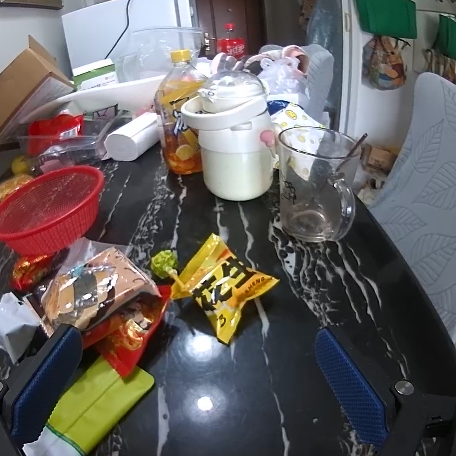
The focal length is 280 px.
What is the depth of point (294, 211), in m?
0.282
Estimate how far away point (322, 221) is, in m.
0.276
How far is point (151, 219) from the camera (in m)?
0.369
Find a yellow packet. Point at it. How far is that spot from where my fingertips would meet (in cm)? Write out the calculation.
Where the fingertips would meet: pixel (201, 321), depth ~ 12.9 cm
Yellow packet: pixel (219, 281), depth ~ 23.5 cm
Forward = object depth - fingertip depth = 23.5 - 12.9 = 10.6 cm
Right of the fingertips ~ 1.5 cm
Down from the fingertips ~ -0.5 cm
Distance = sqrt(forward**2 + right**2 + down**2) = sqrt(10.6**2 + 1.5**2 + (-0.5)**2) = 10.7 cm
